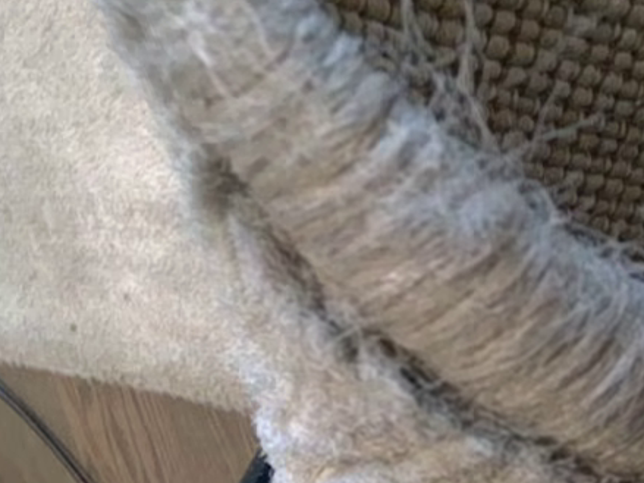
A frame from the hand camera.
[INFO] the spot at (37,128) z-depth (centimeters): 61.5
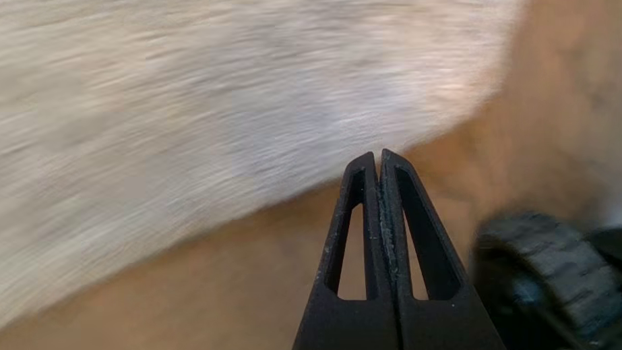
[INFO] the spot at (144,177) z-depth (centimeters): 26.5
